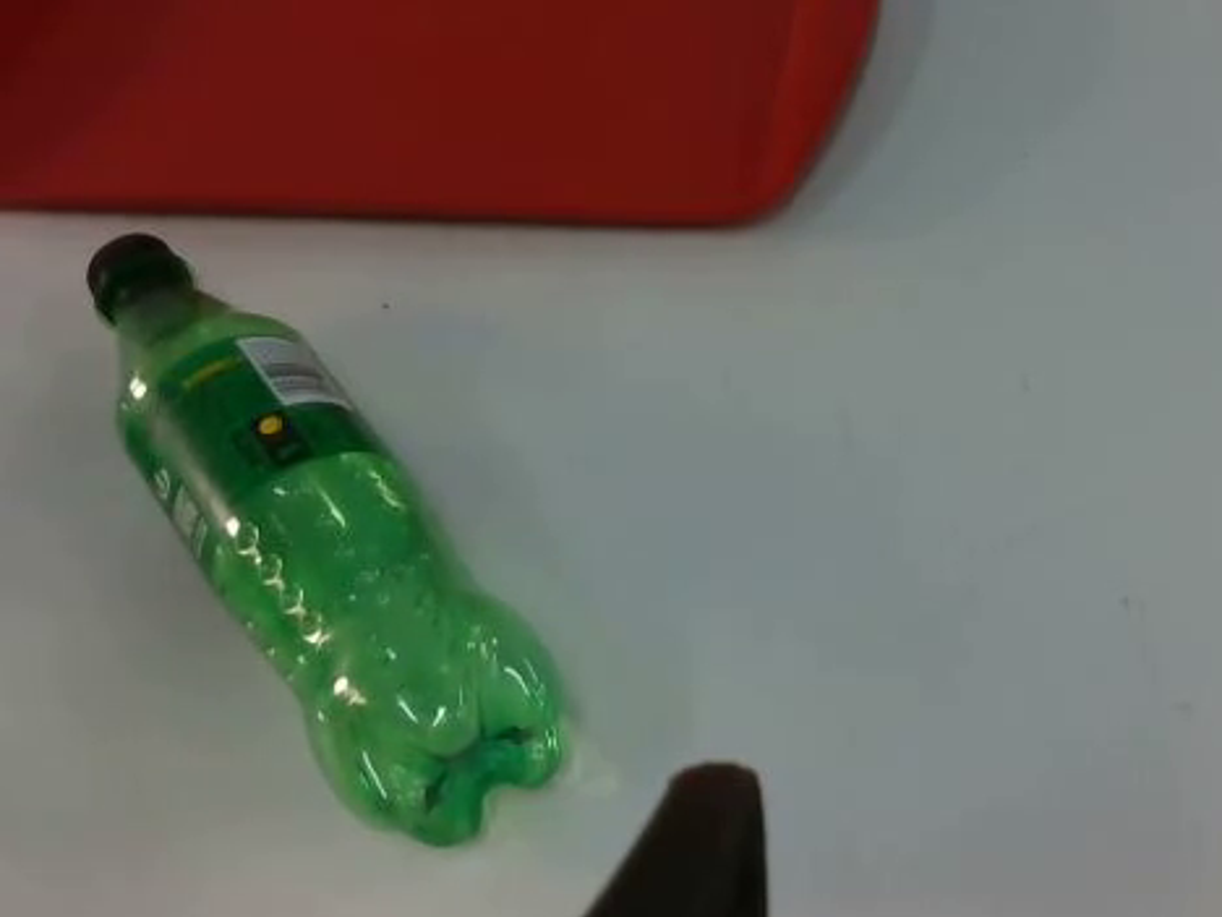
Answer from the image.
Operator: For my lab report, what is the width of the bottle near (426,691)? (in inches) Roughly is fine. Spell it out.
Robot: two inches
Operator: Out of the red tray near (541,19) and the bottle near (426,691), which is closer in?
Robot: the bottle
Operator: Tell me the distance between the bottle near (426,691) and the red tray near (541,19). (in inches) Roughly is fine. Spell it out.
Robot: fourteen inches
